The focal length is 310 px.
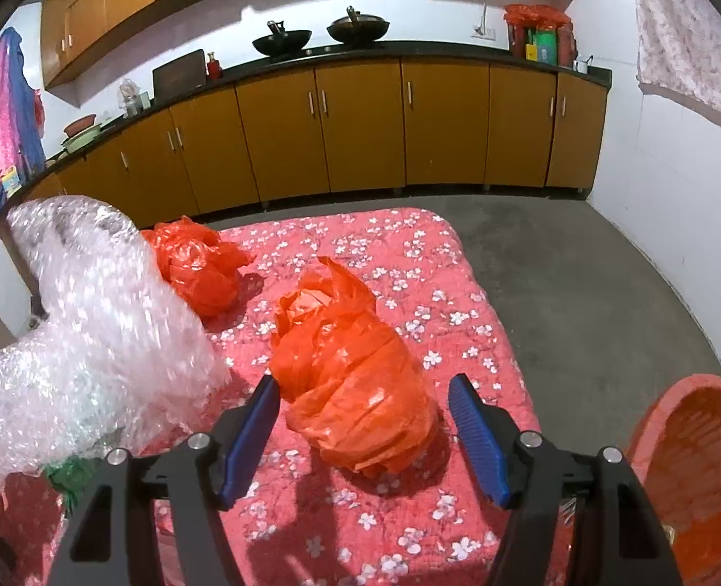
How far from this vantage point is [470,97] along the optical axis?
1123 millimetres

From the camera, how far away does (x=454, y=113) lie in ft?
3.87

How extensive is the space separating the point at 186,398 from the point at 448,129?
1466mm

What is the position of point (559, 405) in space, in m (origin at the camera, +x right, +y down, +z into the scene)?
(0.498, 0.277, 0.604)

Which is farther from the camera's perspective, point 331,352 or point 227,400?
point 227,400

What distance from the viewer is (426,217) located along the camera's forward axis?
30.7 centimetres

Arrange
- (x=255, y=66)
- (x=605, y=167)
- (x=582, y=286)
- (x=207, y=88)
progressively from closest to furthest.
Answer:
(x=582, y=286), (x=207, y=88), (x=605, y=167), (x=255, y=66)

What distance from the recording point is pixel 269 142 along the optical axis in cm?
127.5

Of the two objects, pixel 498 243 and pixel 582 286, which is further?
pixel 498 243

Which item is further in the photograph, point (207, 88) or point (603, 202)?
point (603, 202)

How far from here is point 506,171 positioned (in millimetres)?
1360

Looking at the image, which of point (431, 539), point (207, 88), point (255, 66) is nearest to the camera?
point (431, 539)

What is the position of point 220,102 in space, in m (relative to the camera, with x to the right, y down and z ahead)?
(-0.657, -0.900, 1.113)

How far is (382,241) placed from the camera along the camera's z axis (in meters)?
0.28

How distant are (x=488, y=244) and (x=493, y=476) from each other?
118.9 cm

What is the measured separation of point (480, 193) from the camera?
1.48 metres

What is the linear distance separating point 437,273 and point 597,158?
1782mm

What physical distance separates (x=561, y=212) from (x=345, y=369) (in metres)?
1.67

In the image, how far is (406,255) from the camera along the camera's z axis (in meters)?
0.26

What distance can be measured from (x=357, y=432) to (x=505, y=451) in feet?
0.16

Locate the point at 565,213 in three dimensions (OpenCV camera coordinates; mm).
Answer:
(1070, -426, 1294)

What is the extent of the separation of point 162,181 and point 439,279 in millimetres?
1714

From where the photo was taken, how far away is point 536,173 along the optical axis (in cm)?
134.3
